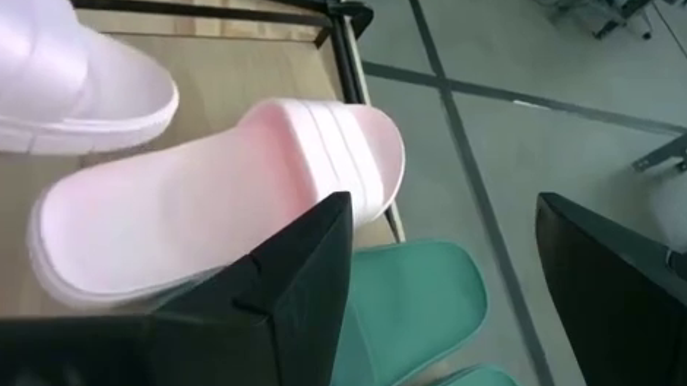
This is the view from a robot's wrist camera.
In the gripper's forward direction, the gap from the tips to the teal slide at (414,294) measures 17 cm.
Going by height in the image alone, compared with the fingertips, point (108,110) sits higher.
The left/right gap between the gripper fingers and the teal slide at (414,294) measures 1 cm to the left.
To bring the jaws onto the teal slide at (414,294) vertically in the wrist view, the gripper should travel 17 cm down.
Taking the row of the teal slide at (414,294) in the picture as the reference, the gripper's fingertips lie above it.
